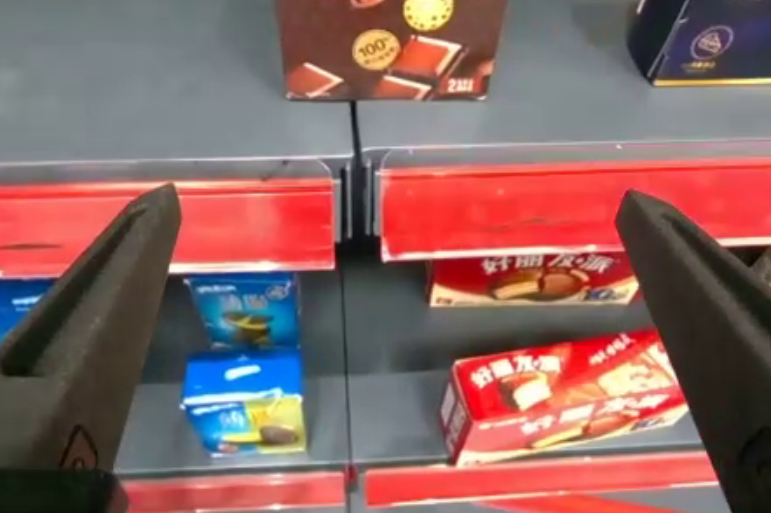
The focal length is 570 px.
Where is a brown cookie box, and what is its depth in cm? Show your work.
Position in the image: (332, 7)
Edge pixels: (278, 4), (506, 4)
Span in the image = 506 − 278 = 228 px
Real span ≈ 8.4 cm
Distance = focal length × real span / span in the image = 570 × 8.4 / 228 = 21.0 cm
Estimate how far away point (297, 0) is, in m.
0.207
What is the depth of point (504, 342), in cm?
58.5
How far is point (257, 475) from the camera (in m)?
0.523
